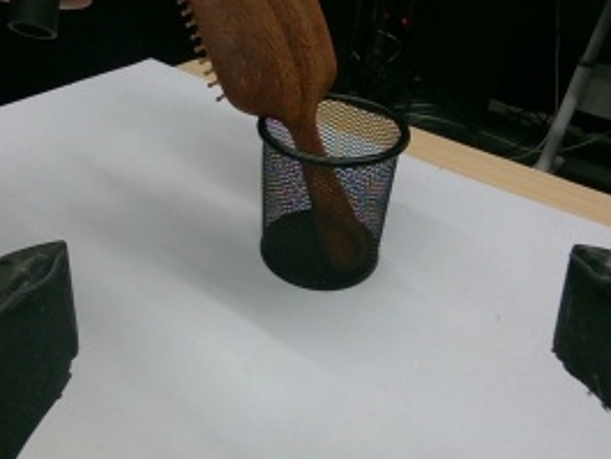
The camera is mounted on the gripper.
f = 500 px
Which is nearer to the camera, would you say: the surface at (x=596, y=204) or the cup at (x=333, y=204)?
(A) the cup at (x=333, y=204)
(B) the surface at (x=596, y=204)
A
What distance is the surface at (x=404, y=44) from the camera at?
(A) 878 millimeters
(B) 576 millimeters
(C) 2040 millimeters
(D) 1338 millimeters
C
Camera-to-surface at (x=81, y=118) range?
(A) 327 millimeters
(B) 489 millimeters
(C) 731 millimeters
B
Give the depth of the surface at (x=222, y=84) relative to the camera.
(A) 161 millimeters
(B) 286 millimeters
B
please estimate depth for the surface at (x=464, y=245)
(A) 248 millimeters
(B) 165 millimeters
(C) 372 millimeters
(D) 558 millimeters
C
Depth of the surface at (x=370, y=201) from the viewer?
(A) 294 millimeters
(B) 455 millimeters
A
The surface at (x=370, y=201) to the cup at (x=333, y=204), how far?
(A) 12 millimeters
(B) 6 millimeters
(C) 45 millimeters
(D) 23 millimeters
D
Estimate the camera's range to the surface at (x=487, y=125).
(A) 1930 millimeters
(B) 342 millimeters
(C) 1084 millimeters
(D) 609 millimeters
A
